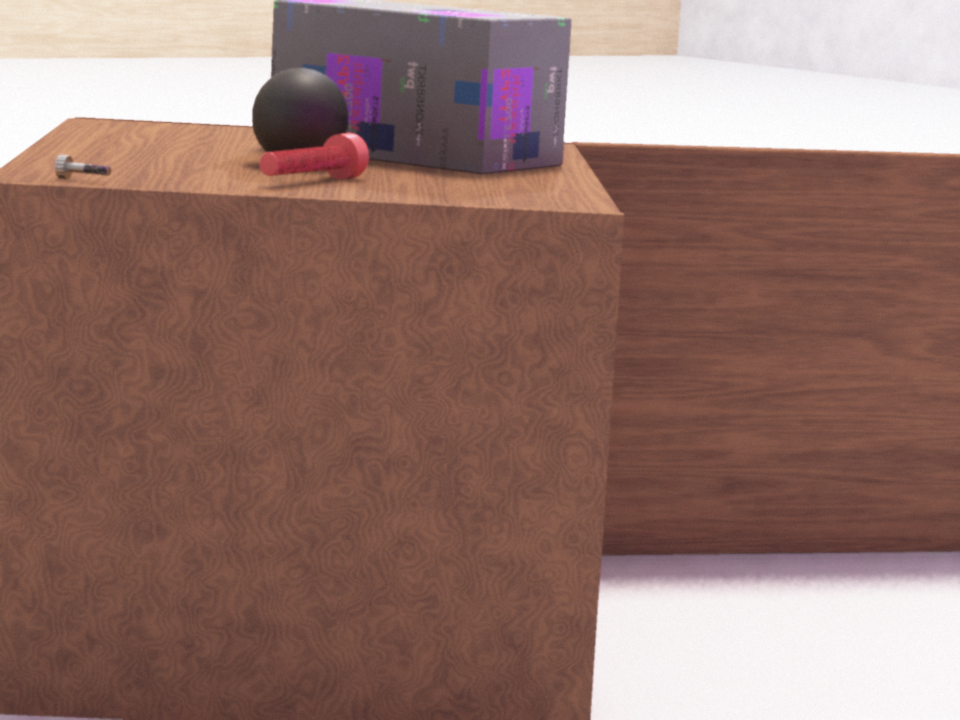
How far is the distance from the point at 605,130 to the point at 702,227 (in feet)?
8.004

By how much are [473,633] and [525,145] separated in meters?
0.238

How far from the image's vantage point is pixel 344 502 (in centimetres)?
103.6

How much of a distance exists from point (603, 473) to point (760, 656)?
0.633 feet

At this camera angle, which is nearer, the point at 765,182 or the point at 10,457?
the point at 10,457

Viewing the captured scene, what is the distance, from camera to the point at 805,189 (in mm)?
1331

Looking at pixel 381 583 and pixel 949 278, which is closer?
pixel 381 583

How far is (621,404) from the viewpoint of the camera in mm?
1329

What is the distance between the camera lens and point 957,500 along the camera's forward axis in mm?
1387

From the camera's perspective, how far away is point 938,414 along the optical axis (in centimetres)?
137.4

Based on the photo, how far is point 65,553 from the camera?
3.400 feet

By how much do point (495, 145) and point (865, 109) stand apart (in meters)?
3.341

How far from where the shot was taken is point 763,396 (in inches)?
53.06

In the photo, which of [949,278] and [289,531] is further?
[949,278]

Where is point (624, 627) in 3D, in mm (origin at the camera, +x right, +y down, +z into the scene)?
(69, 127, 1222)

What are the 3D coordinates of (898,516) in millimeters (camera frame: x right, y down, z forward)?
(225, 84, 1380)

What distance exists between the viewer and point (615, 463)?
133.5 cm
